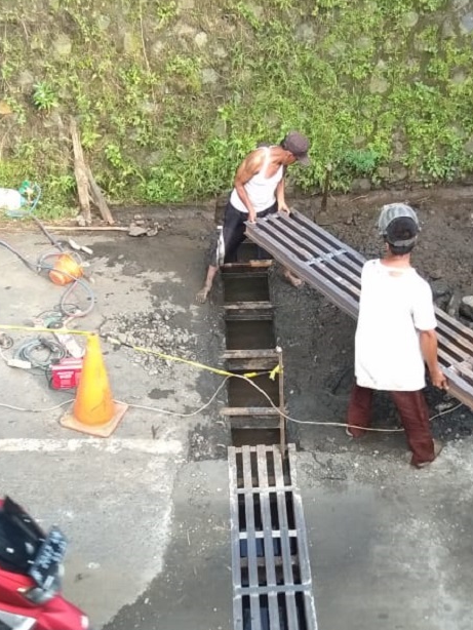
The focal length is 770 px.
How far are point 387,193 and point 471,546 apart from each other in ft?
16.7

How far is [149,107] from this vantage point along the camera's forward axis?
853cm

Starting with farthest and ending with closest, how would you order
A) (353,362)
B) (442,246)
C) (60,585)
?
(442,246) → (353,362) → (60,585)

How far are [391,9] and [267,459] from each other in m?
5.35

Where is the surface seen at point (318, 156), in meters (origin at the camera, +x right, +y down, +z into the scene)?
(0.91, -1.73, 8.73)

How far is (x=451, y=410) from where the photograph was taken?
593 centimetres

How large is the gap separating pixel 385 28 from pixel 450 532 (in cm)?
575

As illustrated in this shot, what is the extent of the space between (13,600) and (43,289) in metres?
4.05

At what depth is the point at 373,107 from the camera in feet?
28.7

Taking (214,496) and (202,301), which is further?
(202,301)

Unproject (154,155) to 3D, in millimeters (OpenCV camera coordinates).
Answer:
(-903, -1734, 8707)

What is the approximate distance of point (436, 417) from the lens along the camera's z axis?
5.88m

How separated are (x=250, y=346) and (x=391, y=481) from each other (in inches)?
85.0

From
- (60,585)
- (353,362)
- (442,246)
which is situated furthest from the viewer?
(442,246)

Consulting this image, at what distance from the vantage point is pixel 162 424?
18.8 ft

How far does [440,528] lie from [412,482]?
0.44 metres

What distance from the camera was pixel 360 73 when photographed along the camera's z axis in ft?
28.1

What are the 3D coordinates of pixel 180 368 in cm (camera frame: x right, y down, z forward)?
(-47, 45, 633)

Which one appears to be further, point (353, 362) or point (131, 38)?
point (131, 38)

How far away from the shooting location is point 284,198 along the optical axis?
8.31 metres

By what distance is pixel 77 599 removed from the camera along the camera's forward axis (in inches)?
173

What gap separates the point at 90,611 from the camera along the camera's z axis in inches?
170

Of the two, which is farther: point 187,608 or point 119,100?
point 119,100
